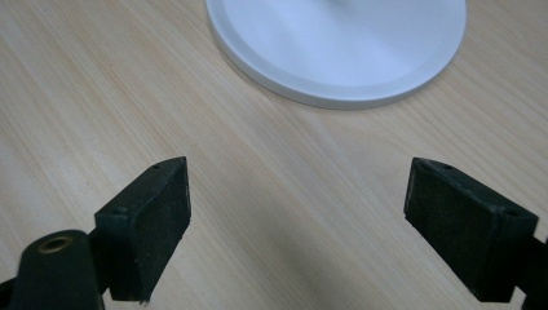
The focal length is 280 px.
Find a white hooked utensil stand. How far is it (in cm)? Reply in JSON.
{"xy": [336, 52], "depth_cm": 20.4}
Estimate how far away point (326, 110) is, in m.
0.199
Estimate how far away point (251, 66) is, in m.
0.195
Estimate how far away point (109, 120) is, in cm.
18.6
